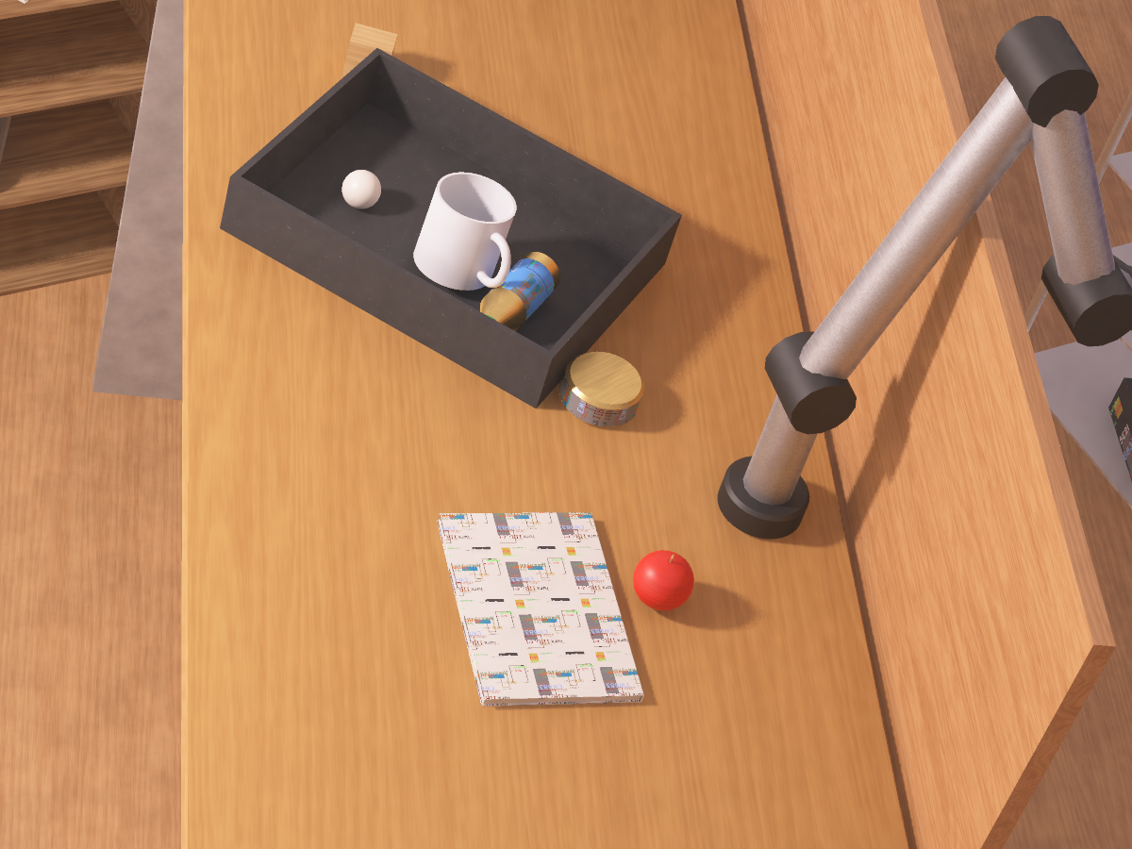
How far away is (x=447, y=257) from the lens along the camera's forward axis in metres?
3.133

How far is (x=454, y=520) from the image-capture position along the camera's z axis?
2.936 m

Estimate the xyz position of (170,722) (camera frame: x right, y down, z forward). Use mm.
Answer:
(-512, 385, 3817)

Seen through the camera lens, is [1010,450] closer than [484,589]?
Yes

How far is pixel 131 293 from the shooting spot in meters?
4.062

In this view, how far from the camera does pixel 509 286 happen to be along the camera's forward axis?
10.279ft

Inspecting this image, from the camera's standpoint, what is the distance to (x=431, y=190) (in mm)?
3288

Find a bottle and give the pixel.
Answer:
(522, 291)

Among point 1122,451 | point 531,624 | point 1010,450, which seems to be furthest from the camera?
point 1122,451

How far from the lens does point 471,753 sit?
2749mm

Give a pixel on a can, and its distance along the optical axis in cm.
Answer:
(602, 389), 308.1 cm

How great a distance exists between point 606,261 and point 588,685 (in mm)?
620

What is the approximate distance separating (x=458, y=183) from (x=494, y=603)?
1.730 ft

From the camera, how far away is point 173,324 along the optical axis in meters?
4.112

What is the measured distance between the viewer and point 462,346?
3.089 metres

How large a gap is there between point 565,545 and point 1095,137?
8.182 feet

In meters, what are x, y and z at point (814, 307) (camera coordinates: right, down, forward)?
(0.276, -0.130, 3.281)

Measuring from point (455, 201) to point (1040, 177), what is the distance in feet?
2.351

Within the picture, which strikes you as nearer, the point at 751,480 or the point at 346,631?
the point at 346,631
